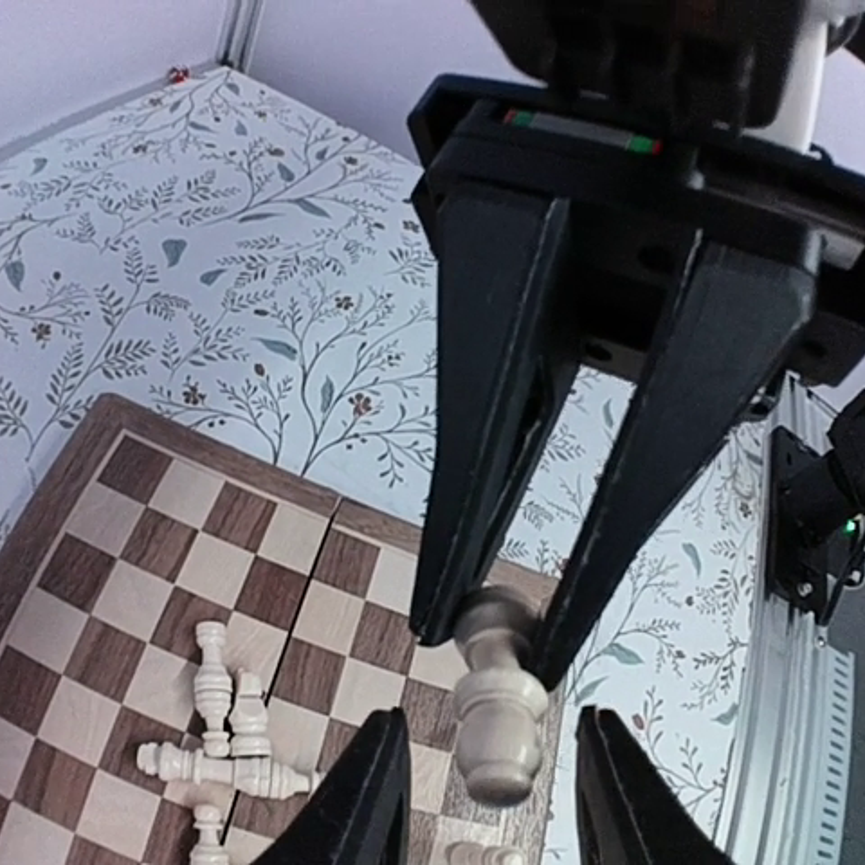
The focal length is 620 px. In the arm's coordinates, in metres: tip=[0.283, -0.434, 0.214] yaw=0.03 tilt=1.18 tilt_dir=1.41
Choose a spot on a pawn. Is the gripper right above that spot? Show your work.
Pawn: at (211, 683)
Going straight down, the gripper lands at: (495, 734)
Error right in the picture: about -0.051 m
Error up in the picture: about 0.037 m
Picture right, in the arm's axes = (cos(yaw), sin(yaw)) = (cos(0.03), sin(0.03)) = (1.000, 0.030)
Picture up, in the arm's axes = (-sin(yaw), cos(yaw)) = (-0.030, 1.000)
Move = error right * picture right + error up * picture up = -0.051 * (1.000, 0.030) + 0.037 * (-0.030, 1.000) = (-0.052, 0.035) m
New position = tip + move = (0.283, -0.434) + (-0.052, 0.035) = (0.231, -0.399) m
Distance to move = sqrt((-0.052)^2 + 0.035^2) = 0.063 m
Lined up (within 0.02 m)? 0.063 >= 0.02, so no
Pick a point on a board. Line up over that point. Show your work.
Board: at (155, 532)
Going straight down, the gripper lands at: (495, 734)
Error right in the picture: about -0.093 m
Error up in the picture: about 0.104 m
Picture right, in the arm's axes = (cos(yaw), sin(yaw)) = (cos(0.03), sin(0.03)) = (1.000, 0.030)
Picture up, in the arm's axes = (-sin(yaw), cos(yaw)) = (-0.030, 1.000)
Move = error right * picture right + error up * picture up = -0.093 * (1.000, 0.030) + 0.104 * (-0.030, 1.000) = (-0.096, 0.101) m
New position = tip + move = (0.283, -0.434) + (-0.096, 0.101) = (0.187, -0.333) m
Distance to move = sqrt((-0.096)^2 + 0.101^2) = 0.139 m
Lined up before moving (within 0.02 m)? 0.139 >= 0.02, so no
